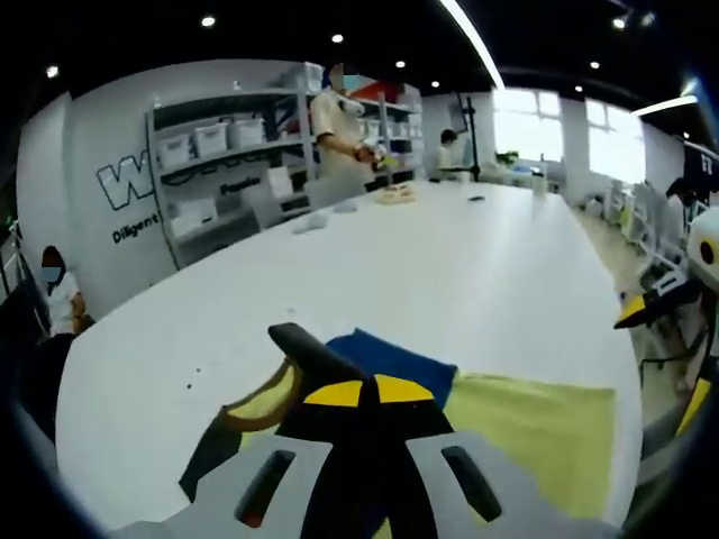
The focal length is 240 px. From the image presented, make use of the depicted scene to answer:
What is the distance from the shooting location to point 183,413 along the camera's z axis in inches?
8.13

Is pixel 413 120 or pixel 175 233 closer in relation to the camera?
pixel 175 233

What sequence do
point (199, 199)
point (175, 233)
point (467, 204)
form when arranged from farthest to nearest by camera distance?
point (199, 199), point (175, 233), point (467, 204)

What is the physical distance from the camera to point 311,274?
53.4cm

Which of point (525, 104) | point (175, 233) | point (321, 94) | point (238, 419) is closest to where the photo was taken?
point (238, 419)

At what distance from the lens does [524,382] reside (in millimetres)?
214

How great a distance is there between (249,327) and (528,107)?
6246 millimetres

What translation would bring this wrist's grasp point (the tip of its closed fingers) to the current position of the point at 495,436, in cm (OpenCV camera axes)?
(13.4, 11.7, 4.3)

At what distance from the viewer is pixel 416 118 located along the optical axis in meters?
4.156

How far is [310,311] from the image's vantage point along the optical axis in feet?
1.330

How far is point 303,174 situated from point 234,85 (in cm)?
149.5

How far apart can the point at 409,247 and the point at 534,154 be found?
5559 millimetres

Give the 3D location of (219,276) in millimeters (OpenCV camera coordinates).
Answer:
(-410, 22, 587)

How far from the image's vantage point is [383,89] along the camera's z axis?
145.87 inches

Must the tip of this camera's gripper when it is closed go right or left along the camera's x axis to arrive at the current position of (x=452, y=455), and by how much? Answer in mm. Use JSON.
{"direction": "right", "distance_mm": 28}

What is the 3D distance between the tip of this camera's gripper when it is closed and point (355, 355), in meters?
0.183

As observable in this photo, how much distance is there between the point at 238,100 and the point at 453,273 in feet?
7.797

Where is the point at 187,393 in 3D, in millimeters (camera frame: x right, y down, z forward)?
(-257, 181, 239)

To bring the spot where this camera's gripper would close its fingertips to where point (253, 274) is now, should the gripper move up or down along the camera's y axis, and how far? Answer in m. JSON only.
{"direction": "up", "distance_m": 0.036}

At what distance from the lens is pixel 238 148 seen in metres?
1.589

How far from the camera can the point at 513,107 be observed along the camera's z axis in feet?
12.156

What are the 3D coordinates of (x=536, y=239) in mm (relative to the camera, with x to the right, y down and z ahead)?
(507, -86, 568)

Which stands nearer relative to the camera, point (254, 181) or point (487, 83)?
point (254, 181)

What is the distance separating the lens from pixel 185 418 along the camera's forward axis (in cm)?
20.1

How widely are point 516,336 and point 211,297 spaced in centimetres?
62.0

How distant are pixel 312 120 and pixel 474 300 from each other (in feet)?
4.389

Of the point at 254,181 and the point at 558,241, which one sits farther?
the point at 254,181
